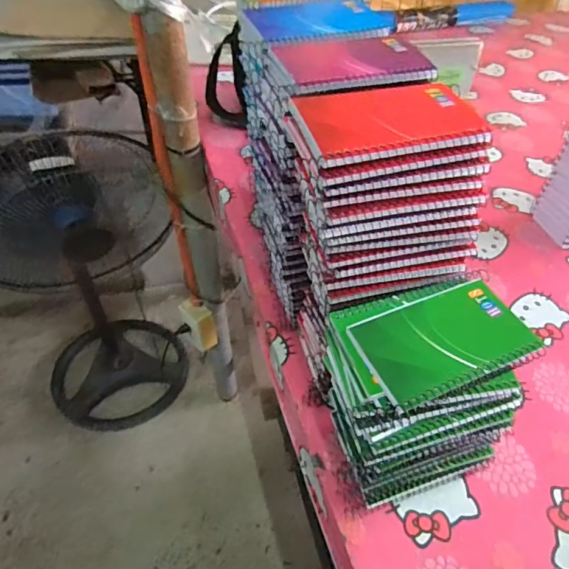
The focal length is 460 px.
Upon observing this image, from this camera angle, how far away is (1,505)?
3.984ft

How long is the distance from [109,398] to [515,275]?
124.0 cm

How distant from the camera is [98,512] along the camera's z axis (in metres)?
1.214

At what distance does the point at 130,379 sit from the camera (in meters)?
1.478

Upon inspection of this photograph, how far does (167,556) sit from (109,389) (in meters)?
0.539

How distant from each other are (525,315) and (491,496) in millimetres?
255

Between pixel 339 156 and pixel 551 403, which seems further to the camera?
pixel 551 403

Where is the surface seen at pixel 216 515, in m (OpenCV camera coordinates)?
(-0.176, 0.621, 1.205)

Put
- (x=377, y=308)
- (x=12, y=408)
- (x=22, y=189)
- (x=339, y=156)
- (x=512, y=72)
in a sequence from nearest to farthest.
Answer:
(x=339, y=156) → (x=377, y=308) → (x=22, y=189) → (x=512, y=72) → (x=12, y=408)

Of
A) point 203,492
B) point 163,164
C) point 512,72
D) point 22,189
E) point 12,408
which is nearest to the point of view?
point 163,164

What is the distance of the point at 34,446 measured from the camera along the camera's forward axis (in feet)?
4.406

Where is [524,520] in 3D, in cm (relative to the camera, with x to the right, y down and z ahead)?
(22.8, 22.3, 40.1)

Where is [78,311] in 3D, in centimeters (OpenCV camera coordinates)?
(-68.8, 10.0, 163.1)

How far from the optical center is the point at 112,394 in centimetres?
145.6

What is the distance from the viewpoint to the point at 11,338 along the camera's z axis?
158.3cm

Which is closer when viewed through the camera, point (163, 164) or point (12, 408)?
point (163, 164)

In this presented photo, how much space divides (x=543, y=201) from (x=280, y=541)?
100.3cm

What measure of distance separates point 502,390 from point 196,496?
1110mm

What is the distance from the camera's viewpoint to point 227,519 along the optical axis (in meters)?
1.198

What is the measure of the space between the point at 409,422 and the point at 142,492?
1.123 m

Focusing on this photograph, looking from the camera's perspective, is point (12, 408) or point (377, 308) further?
point (12, 408)

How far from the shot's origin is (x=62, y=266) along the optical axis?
1.087 m

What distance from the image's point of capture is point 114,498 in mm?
1235
